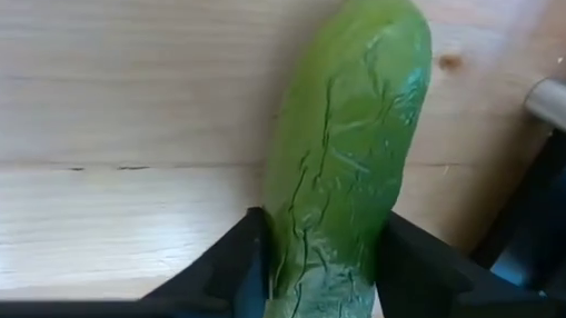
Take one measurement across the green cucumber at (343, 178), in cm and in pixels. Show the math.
Physical size ≈ 3.2 cm
Edge pixels: (267, 162), (399, 190)
Size in the image = √((399 − 267)² + (190 − 162)²) = 135 px
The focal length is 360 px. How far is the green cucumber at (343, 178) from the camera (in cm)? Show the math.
Depth = focal length × physical size ÷ size in the image = 360 × 3.2 ÷ 135 = 8.5 cm
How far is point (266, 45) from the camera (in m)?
0.088
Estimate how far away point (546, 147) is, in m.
0.132
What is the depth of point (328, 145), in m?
0.079
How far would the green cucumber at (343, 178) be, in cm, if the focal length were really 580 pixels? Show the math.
Depth = focal length × physical size ÷ size in the image = 580 × 3.2 ÷ 135 = 13.7 cm
